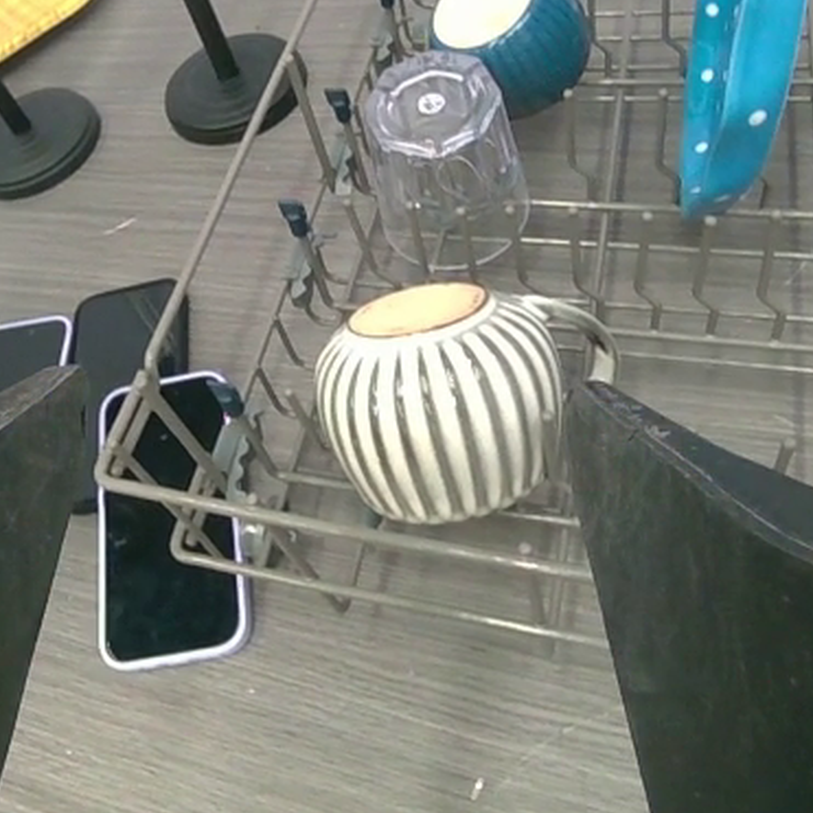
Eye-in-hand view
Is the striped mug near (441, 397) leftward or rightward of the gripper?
The striped mug near (441, 397) lies to the gripper's right.
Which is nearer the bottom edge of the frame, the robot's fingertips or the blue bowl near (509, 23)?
The robot's fingertips are closer to the bottom edge than the blue bowl near (509, 23).
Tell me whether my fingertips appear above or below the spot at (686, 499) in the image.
The fingertips appear above the spot at (686, 499) in the image.
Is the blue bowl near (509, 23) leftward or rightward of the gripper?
The blue bowl near (509, 23) lies to the gripper's right.
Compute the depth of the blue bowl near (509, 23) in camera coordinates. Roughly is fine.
Looking through the camera, the blue bowl near (509, 23) is about 18 inches away.
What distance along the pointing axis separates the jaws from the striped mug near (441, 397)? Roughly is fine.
The forward offset of the striped mug near (441, 397) from the gripper's fingertips along the approach axis is 4 inches.
